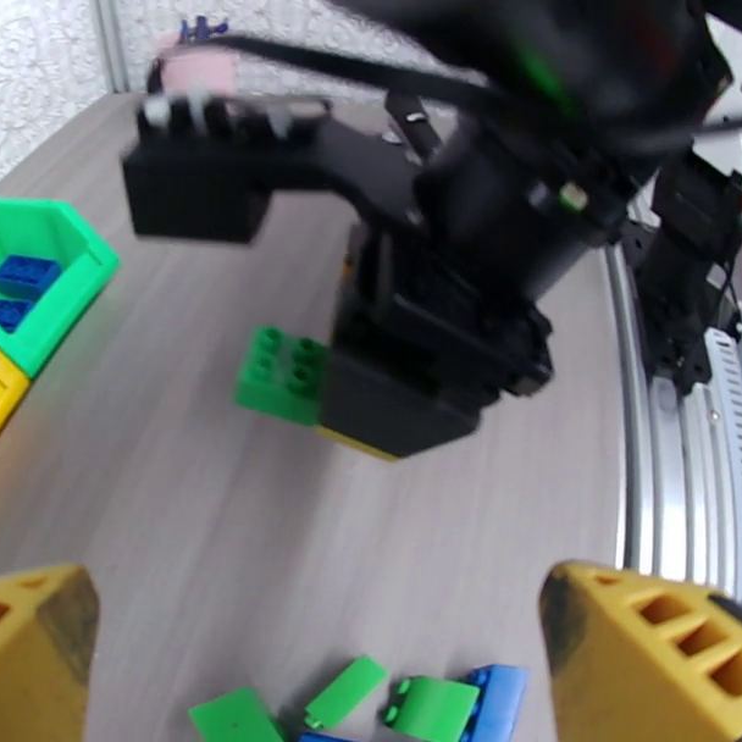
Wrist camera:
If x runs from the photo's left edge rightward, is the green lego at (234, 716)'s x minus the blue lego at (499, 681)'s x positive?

No.

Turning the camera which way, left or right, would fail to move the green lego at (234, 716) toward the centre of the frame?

Right.

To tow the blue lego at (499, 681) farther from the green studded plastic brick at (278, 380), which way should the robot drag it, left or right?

Right.

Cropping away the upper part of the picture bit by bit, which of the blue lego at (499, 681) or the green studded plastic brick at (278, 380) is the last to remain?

The blue lego.

